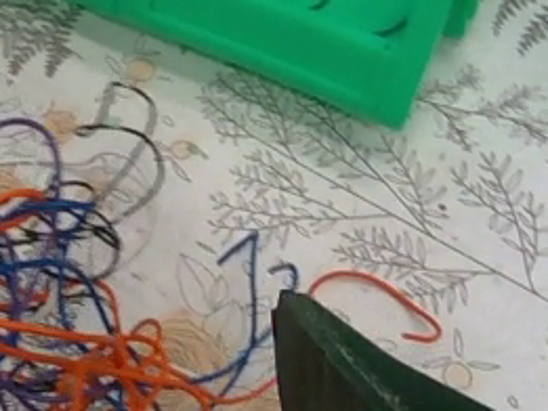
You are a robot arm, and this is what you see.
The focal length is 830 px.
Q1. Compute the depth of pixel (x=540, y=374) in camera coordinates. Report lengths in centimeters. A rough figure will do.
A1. 29 cm

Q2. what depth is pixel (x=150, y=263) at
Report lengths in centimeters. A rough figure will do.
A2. 32 cm

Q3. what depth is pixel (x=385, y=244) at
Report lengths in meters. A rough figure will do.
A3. 0.31 m

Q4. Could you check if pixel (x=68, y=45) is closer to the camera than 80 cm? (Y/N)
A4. Y

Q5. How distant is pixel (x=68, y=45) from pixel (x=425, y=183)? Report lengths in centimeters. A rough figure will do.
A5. 16 cm

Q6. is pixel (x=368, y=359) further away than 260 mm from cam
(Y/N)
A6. N

